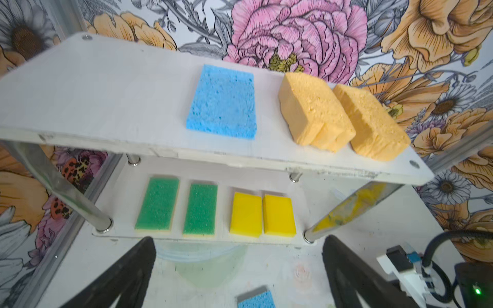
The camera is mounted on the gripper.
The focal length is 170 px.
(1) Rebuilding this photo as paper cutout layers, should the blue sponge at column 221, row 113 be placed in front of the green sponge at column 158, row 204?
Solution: Yes
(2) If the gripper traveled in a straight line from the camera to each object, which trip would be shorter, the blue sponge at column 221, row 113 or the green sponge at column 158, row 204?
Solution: The blue sponge
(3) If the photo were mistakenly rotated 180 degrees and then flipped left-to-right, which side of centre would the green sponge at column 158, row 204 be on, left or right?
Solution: Left
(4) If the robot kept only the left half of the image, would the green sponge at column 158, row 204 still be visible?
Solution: Yes
